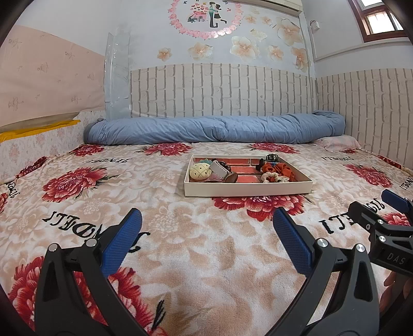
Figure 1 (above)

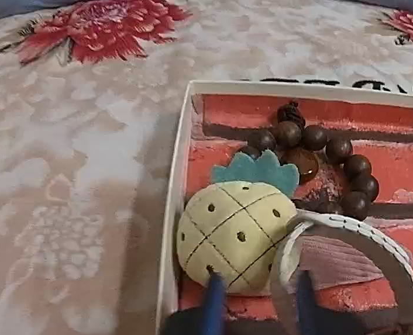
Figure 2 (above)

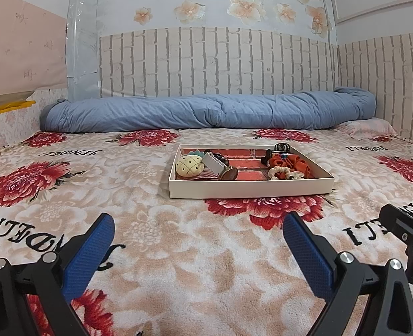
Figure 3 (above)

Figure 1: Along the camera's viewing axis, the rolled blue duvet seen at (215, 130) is 946 millimeters out.
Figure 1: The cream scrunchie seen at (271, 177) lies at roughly 406 millimeters from the camera.
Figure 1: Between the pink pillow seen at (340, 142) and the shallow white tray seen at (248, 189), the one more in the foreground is the shallow white tray.
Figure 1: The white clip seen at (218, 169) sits 390 millimeters from the camera.
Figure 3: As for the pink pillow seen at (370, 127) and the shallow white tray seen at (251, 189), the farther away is the pink pillow.
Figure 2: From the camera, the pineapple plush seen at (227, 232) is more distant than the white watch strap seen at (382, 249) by 27 millimeters.
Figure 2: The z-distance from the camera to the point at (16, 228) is 208 millimeters.
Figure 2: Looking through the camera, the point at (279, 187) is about 179 millimeters away.
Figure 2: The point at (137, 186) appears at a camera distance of 236 millimeters.
